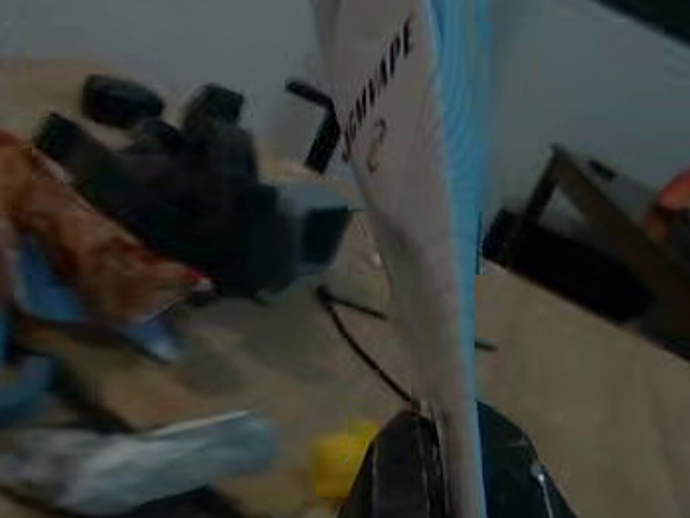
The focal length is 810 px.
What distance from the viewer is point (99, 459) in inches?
8.84

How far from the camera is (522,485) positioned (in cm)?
8.0

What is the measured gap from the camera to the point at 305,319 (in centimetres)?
39.6

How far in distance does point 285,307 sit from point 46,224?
13.9 cm

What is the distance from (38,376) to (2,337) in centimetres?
1.8

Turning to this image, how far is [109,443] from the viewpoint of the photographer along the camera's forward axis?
230mm

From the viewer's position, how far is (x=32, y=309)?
283 mm

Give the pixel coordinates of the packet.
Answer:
[408, 107]

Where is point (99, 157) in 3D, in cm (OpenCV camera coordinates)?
(-10.0, -4.1, 33.5)

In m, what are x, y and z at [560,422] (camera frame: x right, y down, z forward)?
(0.116, 0.088, 0.429)

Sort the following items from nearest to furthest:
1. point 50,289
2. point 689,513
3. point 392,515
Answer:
point 392,515 → point 50,289 → point 689,513

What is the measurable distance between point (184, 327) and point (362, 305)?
0.134 m

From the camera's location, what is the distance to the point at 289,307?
1.311ft

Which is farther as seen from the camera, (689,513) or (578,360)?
(578,360)

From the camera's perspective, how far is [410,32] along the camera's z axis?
10.0 cm

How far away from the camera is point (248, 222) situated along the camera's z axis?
0.372 meters

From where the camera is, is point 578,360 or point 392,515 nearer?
point 392,515

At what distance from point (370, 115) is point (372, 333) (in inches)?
12.39
